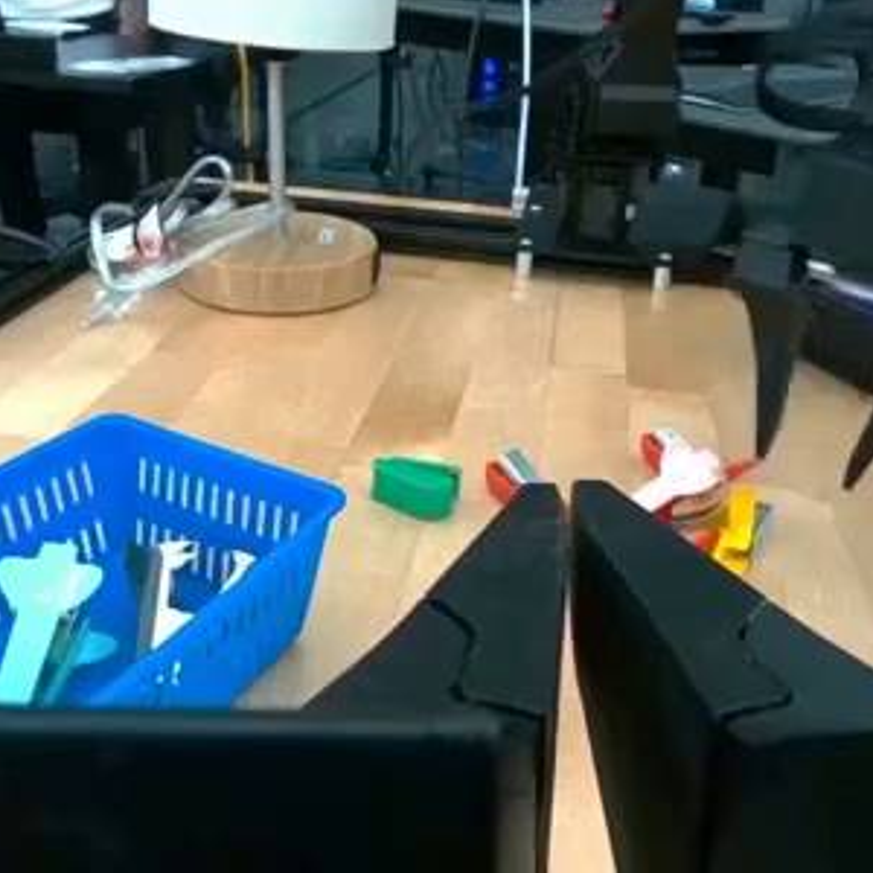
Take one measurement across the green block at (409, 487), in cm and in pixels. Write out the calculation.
Actual span ≈ 3.9 cm
Opposite edges: (374, 482), (457, 495)
Span in the image = √((457 - 374)² + (495 - 482)²) = 84 px
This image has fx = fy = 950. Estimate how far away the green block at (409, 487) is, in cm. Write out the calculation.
Distance = focal length · actual span / span in the image = 950 · 3.9 / 84 = 44.1 cm
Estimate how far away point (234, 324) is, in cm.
61.3
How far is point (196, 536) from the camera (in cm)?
35.8
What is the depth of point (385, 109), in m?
3.548
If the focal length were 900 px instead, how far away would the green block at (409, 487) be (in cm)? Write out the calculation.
Distance = focal length · actual span / span in the image = 900 · 3.9 / 84 = 41.8 cm
